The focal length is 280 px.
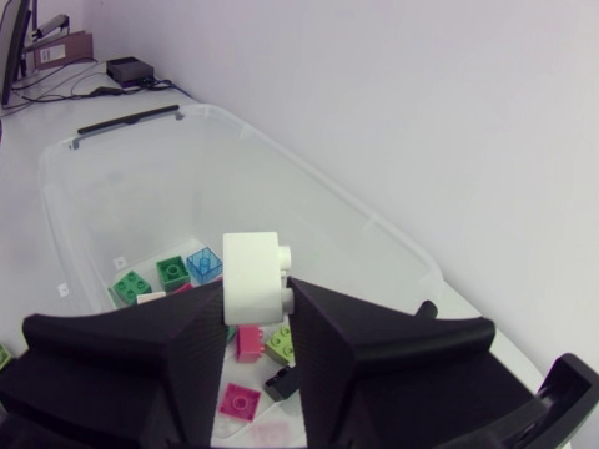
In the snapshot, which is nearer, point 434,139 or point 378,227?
point 378,227

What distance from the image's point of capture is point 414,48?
340 mm

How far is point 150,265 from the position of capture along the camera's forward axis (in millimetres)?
314

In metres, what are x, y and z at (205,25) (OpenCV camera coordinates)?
(-0.232, -0.525, 0.582)

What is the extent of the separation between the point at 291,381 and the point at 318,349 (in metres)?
0.202

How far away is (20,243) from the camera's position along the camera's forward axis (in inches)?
10.03

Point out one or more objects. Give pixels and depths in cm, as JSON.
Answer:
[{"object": "white brick", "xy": [253, 277], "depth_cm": 9.9}, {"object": "container", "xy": [125, 125], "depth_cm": 20.9}]

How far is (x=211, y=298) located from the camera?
7.7 centimetres

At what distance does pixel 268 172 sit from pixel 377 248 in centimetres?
11.4

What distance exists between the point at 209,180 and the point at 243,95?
39.3 cm

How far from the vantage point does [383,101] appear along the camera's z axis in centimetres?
41.3

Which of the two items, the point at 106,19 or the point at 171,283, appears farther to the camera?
the point at 106,19

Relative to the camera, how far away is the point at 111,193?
0.235 metres

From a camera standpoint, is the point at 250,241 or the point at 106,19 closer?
the point at 250,241

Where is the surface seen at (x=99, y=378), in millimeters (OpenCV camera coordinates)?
(-30, 25, 31)

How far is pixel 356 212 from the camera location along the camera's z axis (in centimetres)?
20.4

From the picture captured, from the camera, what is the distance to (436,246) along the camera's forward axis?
445mm

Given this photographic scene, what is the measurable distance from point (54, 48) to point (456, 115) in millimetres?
2258
